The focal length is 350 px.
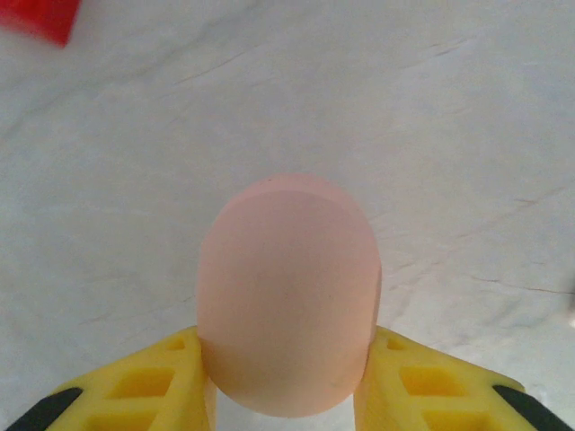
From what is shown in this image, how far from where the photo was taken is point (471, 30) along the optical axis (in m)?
0.161

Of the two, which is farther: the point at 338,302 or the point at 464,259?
the point at 464,259

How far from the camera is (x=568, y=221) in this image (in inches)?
6.46

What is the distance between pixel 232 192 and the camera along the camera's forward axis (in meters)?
0.154

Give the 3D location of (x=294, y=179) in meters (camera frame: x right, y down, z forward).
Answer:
(0.003, -0.008, 0.076)

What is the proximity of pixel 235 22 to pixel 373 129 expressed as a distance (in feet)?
0.252

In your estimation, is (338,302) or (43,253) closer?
(338,302)

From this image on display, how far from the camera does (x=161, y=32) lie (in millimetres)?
152

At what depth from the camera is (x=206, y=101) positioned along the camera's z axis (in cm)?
15.3

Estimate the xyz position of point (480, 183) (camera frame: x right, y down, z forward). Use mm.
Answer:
(91, -15, 161)

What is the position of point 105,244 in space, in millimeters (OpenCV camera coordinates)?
(-76, 12, 150)

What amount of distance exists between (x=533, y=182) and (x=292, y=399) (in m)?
0.153

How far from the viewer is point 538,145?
0.535 ft

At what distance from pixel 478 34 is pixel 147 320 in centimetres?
19.7

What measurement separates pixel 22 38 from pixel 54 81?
2.2 cm

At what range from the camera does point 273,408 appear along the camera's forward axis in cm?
8.1

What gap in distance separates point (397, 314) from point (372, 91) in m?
0.101

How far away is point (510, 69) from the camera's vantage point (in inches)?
6.38

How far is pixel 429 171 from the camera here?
0.524 ft

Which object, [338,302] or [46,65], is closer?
[338,302]

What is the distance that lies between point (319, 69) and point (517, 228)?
0.383 feet
